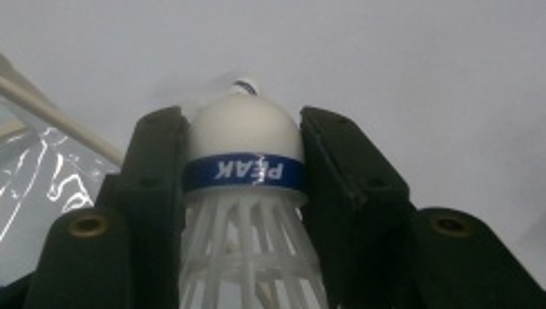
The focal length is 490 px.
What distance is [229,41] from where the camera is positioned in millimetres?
412

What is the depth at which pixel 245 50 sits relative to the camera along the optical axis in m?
0.416

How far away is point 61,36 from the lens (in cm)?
35.3

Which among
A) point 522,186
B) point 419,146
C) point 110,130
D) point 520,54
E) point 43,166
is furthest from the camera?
point 520,54

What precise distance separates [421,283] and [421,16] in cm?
47.9

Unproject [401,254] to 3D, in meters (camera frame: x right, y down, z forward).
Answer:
(0.019, 0.015, 0.080)

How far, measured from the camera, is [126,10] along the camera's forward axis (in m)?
0.380

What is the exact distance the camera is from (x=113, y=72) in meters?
0.363

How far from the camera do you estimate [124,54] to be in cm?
37.1

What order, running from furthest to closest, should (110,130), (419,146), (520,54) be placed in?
(520,54) > (419,146) > (110,130)

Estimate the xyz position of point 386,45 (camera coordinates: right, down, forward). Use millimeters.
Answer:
(105, -104, 478)

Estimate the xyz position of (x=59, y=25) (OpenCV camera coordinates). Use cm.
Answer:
(-16.7, -10.0, 35.4)

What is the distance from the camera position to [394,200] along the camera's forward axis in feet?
0.256

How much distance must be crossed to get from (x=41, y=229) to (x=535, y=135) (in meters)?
0.466

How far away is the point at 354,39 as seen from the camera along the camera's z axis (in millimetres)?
466

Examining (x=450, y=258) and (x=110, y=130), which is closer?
(x=450, y=258)

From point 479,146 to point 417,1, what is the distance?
15.6cm

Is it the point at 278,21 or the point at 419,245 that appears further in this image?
the point at 278,21

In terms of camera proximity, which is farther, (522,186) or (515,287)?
(522,186)

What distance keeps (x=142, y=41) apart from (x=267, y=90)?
113 mm

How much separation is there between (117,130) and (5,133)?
8.0cm

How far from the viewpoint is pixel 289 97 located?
423 mm

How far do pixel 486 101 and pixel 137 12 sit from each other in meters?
0.347
